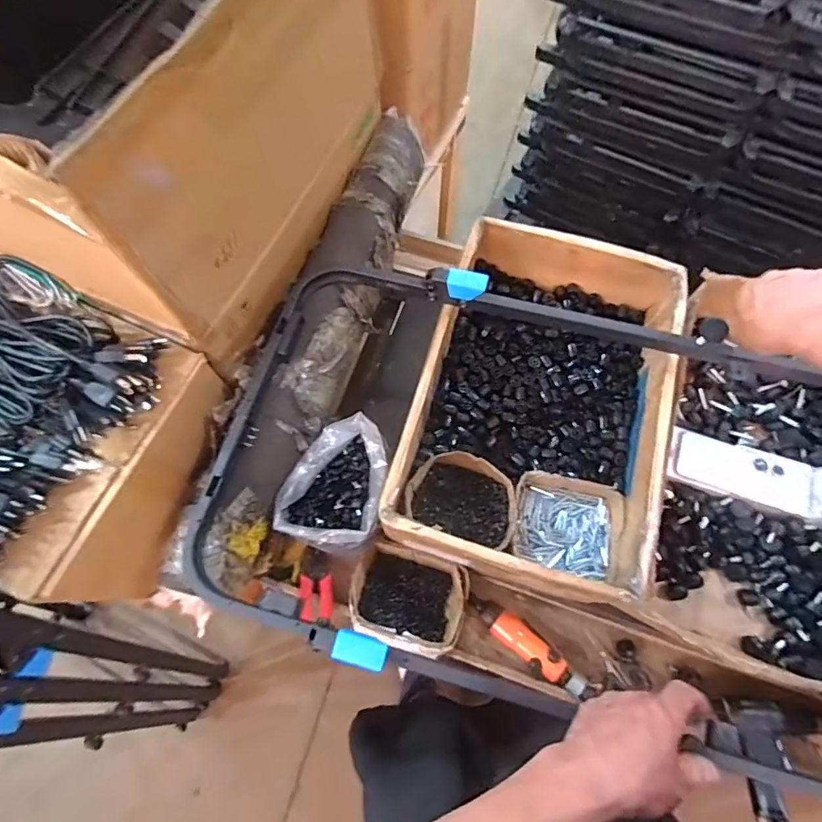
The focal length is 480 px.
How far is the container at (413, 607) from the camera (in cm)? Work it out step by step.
Edge pixels: (350, 582), (464, 622)
Physical size across the view ≈ 18.0 cm
Apparent size = √((464 − 350)² + (622 − 582)²) = 121 px
Depth = focal length × physical size ÷ apparent size = 480 × 18.0 ÷ 121 = 71.4 cm
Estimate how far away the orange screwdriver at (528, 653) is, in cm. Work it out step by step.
Edge pixels: (471, 598), (590, 698)
Physical size across the view ≈ 23.4 cm
Apparent size = √((590 − 471)² + (698 − 598)²) = 155 px
Depth = focal length × physical size ÷ apparent size = 480 × 23.4 ÷ 155 = 72.5 cm
